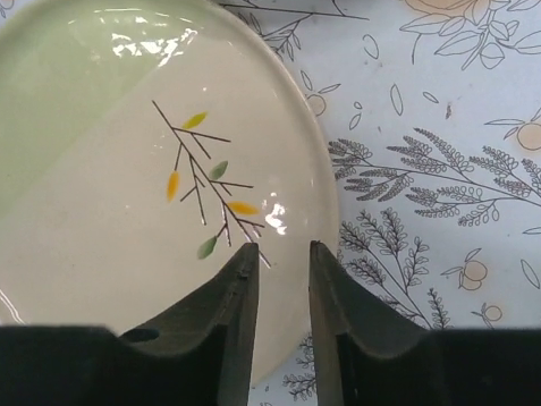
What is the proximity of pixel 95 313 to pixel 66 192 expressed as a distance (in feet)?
0.22

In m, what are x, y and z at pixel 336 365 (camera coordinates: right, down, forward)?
(0.012, 0.031, 0.084)

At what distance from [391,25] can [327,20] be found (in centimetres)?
2.7

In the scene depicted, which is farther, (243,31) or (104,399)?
(243,31)

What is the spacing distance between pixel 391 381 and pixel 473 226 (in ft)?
0.51

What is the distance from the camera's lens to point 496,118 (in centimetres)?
17.5

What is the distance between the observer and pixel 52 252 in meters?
0.24

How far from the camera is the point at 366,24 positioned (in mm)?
183

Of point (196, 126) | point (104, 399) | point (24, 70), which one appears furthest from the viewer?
point (24, 70)

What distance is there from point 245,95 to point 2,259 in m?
0.17

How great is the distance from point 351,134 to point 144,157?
0.10 m

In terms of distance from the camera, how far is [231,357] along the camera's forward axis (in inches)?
3.85

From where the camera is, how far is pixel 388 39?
18.1 cm

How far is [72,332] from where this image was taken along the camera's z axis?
0.04m

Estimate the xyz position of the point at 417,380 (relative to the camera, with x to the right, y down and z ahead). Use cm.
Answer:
(1.4, 1.7, 4.3)

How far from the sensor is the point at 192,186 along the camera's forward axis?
21.2 centimetres

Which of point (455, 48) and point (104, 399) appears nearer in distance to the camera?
point (104, 399)

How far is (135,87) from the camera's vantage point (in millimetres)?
210

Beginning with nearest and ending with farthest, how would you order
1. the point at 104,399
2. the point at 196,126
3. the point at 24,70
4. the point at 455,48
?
1. the point at 104,399
2. the point at 455,48
3. the point at 196,126
4. the point at 24,70

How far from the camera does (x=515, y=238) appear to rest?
180 mm

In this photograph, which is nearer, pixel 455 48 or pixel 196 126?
pixel 455 48

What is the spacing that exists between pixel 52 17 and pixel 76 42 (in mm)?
16

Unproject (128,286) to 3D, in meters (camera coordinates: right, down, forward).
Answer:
(-0.073, 0.043, 0.233)
